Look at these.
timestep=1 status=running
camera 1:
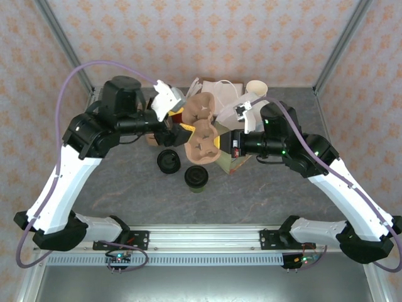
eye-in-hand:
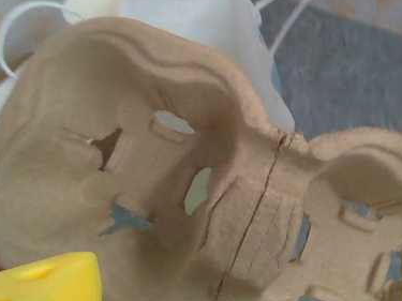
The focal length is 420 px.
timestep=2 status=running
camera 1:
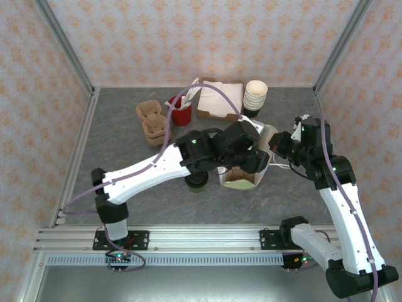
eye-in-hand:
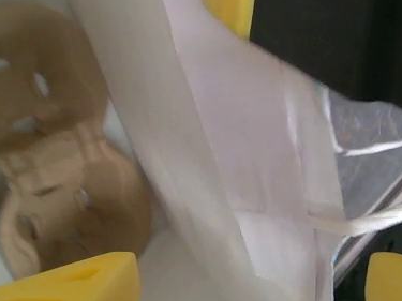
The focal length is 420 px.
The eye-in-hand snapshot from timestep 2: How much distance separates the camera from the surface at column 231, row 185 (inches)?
6.7 in
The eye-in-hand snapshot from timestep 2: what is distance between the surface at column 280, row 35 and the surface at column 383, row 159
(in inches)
16.3 in
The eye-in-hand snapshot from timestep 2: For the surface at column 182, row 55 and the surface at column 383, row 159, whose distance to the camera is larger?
the surface at column 383, row 159
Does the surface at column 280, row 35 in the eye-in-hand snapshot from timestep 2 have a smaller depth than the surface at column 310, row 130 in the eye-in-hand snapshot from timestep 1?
yes
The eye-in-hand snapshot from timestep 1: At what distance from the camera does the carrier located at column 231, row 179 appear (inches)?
5.8 in
